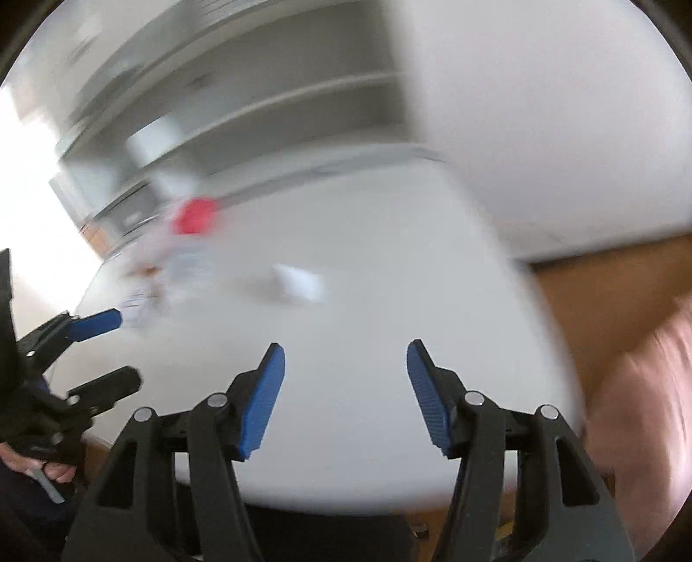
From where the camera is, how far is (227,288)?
0.785 ft

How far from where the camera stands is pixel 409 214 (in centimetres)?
24.4

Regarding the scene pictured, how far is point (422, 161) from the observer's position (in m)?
0.31

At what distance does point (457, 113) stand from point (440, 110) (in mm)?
46

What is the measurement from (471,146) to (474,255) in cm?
52.3

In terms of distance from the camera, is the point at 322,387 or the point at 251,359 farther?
the point at 251,359

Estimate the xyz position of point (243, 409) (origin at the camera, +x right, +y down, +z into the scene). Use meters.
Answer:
(-0.031, 0.038, 0.069)

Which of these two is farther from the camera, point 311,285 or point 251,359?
point 311,285

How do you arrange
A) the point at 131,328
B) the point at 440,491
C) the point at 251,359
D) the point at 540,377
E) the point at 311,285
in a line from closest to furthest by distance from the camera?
1. the point at 440,491
2. the point at 540,377
3. the point at 251,359
4. the point at 311,285
5. the point at 131,328

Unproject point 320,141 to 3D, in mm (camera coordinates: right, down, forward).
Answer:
(-45, -247, 426)

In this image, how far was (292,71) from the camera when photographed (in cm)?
38.2

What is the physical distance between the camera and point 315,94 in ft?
1.40

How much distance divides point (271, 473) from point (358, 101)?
57.2 centimetres

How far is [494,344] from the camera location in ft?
0.48

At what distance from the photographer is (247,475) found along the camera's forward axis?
128 millimetres

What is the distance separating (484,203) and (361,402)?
2.404 ft

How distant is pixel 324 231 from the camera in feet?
0.84
